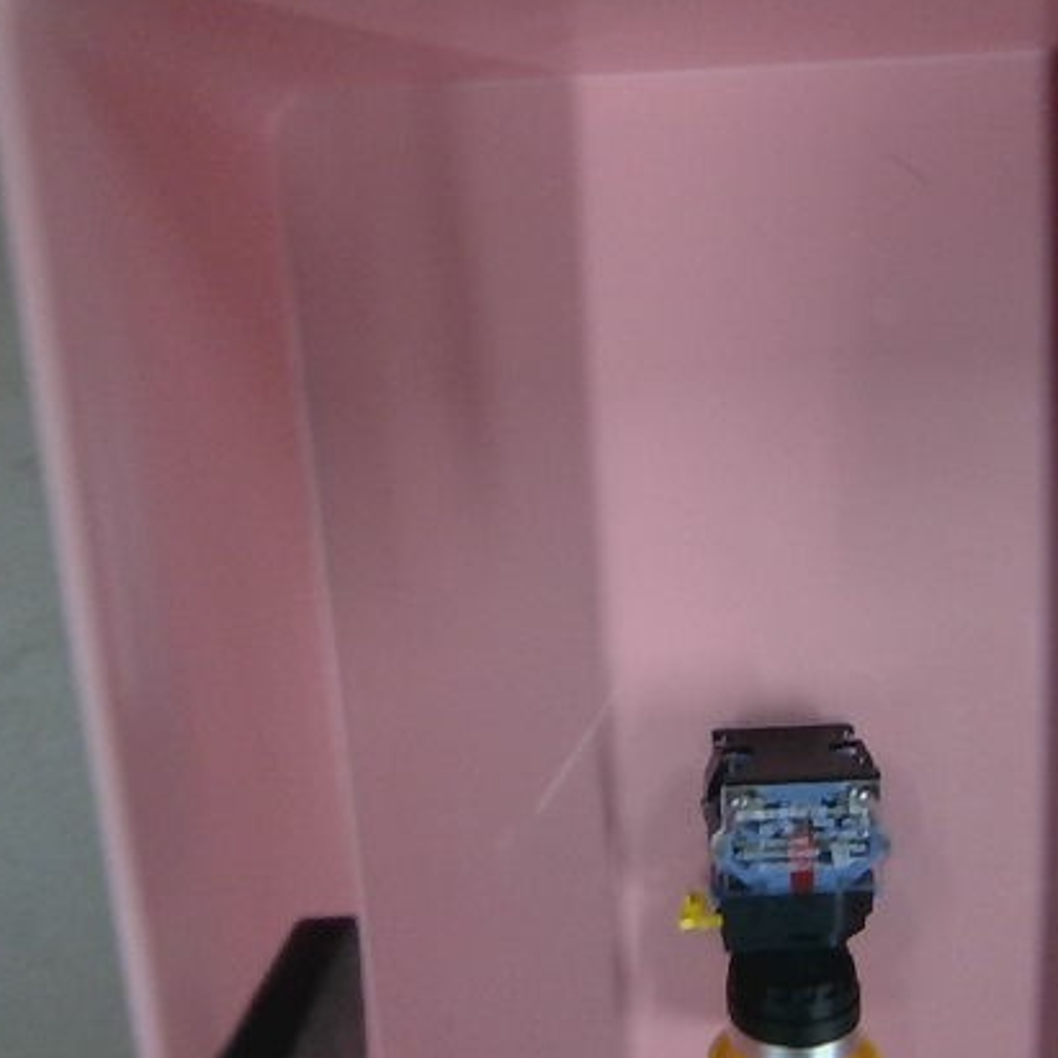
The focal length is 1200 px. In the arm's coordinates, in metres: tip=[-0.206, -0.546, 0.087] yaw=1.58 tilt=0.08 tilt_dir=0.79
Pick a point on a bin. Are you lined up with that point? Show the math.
Bin: pixel (603, 330)
Going straight down, the gripper lands at: (697, 859)
Error right in the picture ≈ -0.010 m
Error up in the picture ≈ 0.080 m
Picture right, in the arm's axes = (cos(yaw), sin(yaw)) = (cos(1.58), sin(1.58)) = (-0.009, 1.000)
Picture up, in the arm's axes = (-sin(yaw), cos(yaw)) = (-1.000, -0.009)
Move = error right × picture right + error up × picture up = -0.010 × (-0.009, 1.000) + 0.080 × (-1.000, -0.009) = (-0.080, -0.011) m
Goal = tip + move = (-0.206, -0.546) + (-0.080, -0.011) = (-0.286, -0.557) m
Length of the move = √((-0.080)² + (-0.011)²) = 0.081 m
Lined up (within 0.02 m)? 0.081 ≥ 0.02, so no
